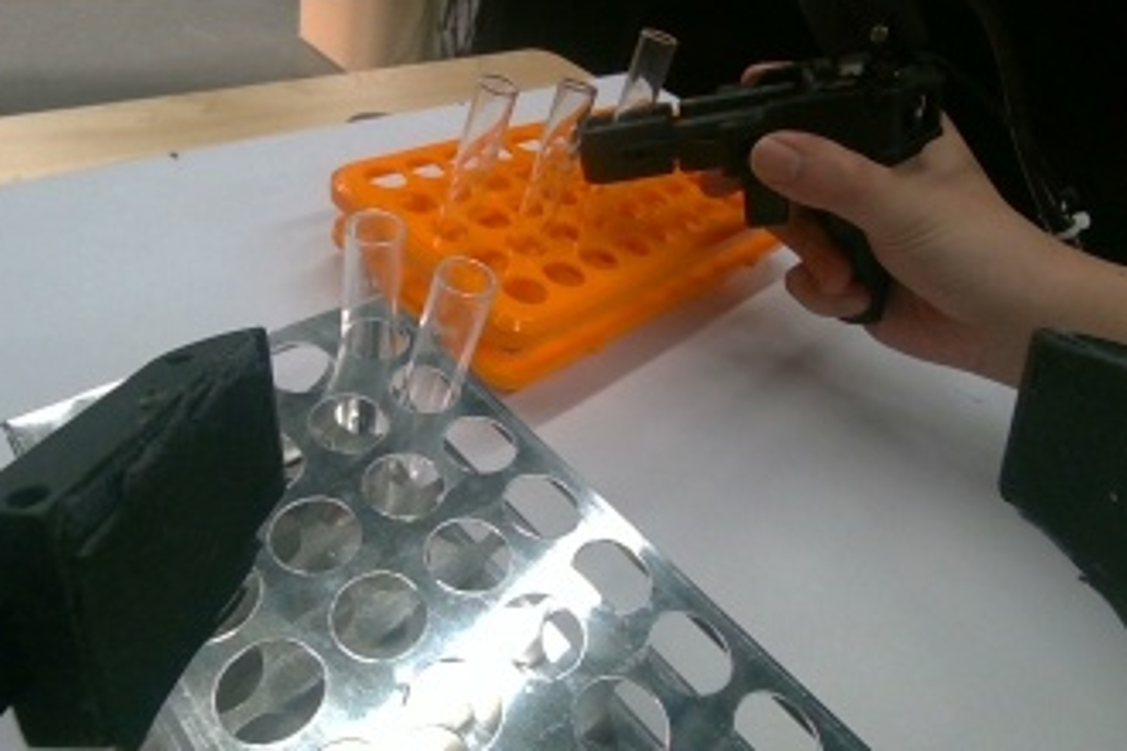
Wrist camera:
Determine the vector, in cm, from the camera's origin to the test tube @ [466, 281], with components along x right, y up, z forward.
(-2.4, 1.5, 18.2)
